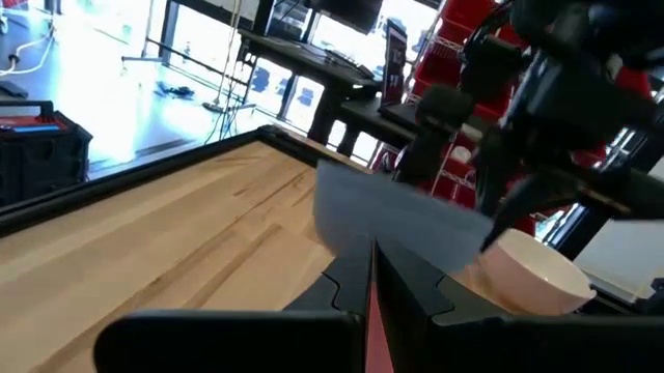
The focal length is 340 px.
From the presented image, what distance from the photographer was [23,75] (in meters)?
2.25

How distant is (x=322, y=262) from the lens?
490mm

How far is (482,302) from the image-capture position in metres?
0.06

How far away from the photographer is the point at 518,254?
654 mm

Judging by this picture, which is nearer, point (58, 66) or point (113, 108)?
point (113, 108)

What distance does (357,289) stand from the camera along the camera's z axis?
0.219 ft

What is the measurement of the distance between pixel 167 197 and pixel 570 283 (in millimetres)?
692

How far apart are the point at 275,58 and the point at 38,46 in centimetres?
277.8

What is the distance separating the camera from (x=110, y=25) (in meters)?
3.25

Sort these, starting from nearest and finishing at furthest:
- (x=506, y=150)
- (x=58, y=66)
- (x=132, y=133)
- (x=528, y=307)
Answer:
(x=506, y=150) → (x=528, y=307) → (x=132, y=133) → (x=58, y=66)

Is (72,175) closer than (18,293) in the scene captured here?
No

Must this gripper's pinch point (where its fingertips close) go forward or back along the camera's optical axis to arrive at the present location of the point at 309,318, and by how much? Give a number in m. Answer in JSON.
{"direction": "back", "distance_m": 0.075}

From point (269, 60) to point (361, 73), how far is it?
333mm

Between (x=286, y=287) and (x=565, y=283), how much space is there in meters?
0.52

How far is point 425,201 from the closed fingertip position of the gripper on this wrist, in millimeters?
129

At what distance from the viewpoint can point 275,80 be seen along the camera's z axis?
332.8 centimetres

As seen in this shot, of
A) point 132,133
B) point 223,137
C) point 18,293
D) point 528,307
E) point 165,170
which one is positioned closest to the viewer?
point 18,293

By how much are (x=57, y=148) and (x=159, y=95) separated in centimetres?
181.2

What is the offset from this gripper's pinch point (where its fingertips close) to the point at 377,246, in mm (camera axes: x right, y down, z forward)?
(2, -3, -15)

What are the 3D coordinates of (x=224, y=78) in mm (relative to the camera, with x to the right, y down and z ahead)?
(-1067, -1081, 3235)

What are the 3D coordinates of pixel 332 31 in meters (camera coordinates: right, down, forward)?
(-0.023, -1.467, 3.097)

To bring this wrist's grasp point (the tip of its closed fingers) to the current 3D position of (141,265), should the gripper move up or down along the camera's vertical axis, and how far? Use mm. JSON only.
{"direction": "down", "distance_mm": 63}

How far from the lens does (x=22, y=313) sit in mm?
275

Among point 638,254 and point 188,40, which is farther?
point 188,40

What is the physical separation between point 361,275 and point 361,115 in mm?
1028

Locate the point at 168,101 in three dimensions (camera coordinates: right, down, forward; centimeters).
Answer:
(-142.5, -76.2, 286.0)

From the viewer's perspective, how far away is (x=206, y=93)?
127.10 inches
